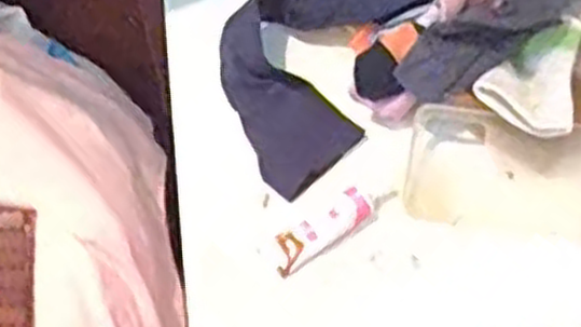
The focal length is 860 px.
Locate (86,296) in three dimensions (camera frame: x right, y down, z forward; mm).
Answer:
(-155, 101, 650)

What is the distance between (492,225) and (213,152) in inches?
7.77

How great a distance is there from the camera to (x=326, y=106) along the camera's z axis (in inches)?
24.89

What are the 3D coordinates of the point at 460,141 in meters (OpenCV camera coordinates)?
(0.121, -0.015, 0.614)

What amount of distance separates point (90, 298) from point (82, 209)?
0.236 ft

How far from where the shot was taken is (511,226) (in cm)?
57.7

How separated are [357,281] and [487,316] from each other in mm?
86

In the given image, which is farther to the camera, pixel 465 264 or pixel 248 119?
pixel 248 119

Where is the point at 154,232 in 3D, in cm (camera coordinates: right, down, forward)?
(-12.1, 6.1, 76.3)

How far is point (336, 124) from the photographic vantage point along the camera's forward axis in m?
0.62

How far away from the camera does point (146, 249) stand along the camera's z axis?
29.13 inches

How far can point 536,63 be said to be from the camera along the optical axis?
1.944 feet

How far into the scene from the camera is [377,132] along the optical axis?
2.038ft

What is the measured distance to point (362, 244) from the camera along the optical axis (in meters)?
0.57

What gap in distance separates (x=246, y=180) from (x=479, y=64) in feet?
0.58

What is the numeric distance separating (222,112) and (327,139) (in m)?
0.08

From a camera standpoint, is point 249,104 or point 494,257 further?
point 249,104

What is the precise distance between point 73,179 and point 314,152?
201mm

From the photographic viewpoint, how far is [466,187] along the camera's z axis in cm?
59.2

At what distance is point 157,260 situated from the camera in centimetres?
74.9

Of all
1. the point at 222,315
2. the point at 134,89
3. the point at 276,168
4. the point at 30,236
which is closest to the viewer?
the point at 222,315

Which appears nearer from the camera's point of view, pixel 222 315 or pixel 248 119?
pixel 222 315

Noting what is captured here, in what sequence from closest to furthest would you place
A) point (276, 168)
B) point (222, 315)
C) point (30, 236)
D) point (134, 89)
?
point (222, 315), point (276, 168), point (30, 236), point (134, 89)
